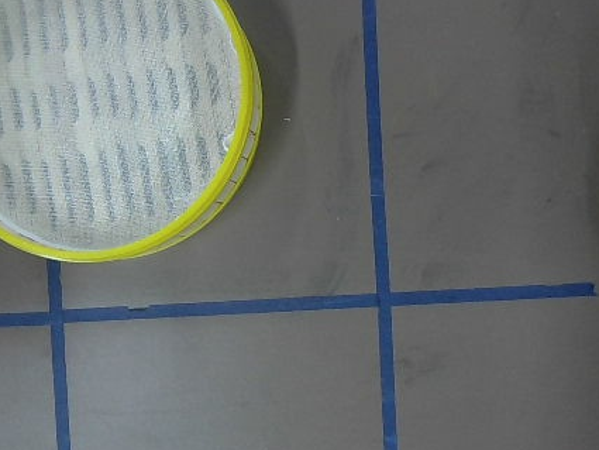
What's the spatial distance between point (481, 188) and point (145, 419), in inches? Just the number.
11.9
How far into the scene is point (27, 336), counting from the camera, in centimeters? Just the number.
48.6
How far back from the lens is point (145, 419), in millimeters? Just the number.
485
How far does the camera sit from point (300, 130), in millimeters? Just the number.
480
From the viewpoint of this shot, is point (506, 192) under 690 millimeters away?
Yep
